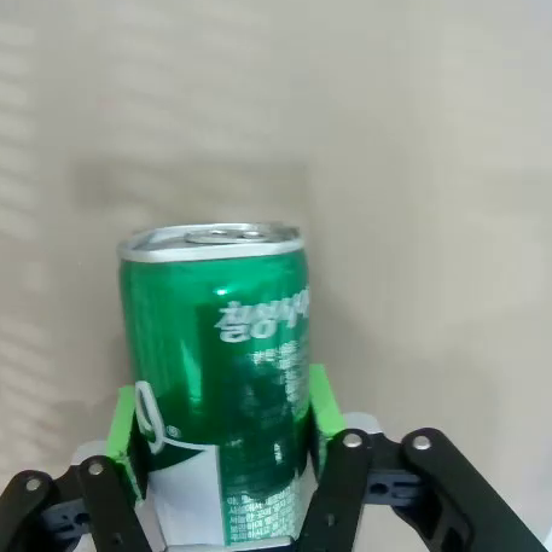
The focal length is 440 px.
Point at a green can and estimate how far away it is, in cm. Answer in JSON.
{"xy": [216, 292], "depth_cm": 9.7}
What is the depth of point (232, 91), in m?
0.135
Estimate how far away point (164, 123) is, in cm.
13.7
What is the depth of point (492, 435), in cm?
16.9
